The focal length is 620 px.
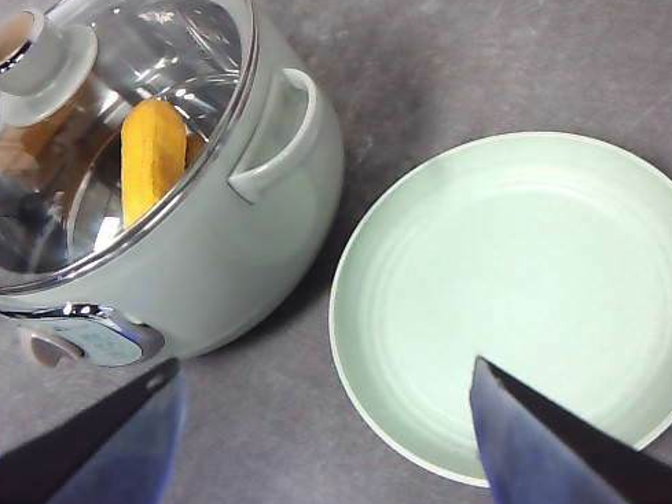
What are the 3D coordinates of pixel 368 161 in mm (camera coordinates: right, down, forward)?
(23, -64, 438)

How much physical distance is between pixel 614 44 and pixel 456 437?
0.869ft

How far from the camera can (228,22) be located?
387 mm

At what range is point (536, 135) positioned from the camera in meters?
0.359

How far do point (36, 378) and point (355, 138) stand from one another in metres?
0.306

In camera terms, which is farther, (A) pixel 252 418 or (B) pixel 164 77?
(B) pixel 164 77

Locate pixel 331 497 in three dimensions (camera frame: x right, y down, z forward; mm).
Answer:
(-2, 136, 343)

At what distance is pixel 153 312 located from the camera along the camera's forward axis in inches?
13.38

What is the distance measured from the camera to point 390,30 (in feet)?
1.602

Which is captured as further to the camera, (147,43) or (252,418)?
(147,43)

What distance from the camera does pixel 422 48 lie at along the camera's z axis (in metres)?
0.465

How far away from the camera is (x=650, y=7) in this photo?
39.8 centimetres

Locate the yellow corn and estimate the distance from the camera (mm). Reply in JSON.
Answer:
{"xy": [150, 153], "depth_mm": 407}

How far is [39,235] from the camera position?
0.429 m

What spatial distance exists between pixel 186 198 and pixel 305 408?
150 millimetres

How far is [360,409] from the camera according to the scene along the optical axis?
12.88 inches

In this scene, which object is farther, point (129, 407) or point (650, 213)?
point (650, 213)

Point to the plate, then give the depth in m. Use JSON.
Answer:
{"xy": [524, 297], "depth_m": 0.342}

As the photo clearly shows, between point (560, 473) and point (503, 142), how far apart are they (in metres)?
0.303
